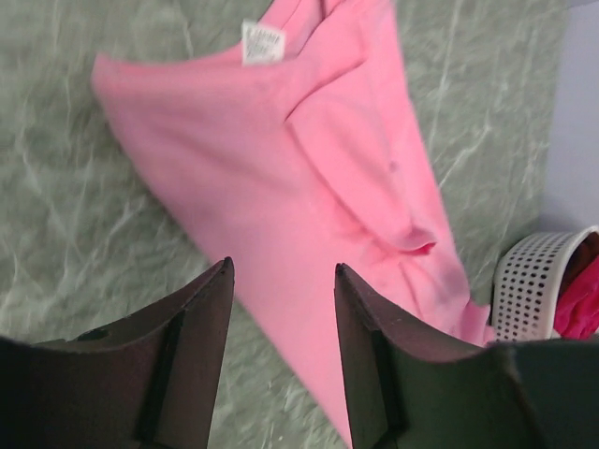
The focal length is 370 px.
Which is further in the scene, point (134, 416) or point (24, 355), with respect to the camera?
point (134, 416)

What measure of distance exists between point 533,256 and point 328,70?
16.96 inches

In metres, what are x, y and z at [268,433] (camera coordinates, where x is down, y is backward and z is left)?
(0.166, -0.292, 0.024)

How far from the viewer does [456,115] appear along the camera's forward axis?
1.325 feet

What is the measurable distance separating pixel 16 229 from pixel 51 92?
65mm

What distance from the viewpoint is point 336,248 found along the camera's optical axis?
0.975ft

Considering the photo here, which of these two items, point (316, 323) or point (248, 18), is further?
point (316, 323)

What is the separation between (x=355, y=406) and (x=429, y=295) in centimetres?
33.8

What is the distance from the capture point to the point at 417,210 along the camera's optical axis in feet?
1.190

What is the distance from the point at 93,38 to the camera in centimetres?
17.4

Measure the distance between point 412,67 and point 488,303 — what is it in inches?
15.14

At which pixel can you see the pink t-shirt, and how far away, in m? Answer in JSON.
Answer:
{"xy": [309, 187], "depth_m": 0.273}

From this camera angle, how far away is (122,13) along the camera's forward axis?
180 mm

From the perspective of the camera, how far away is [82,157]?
0.587 feet

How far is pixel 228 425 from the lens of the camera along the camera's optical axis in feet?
0.869

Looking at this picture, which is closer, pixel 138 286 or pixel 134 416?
pixel 134 416

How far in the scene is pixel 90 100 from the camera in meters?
0.177

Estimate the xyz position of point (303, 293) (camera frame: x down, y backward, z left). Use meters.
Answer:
(0.052, -0.287, -0.004)
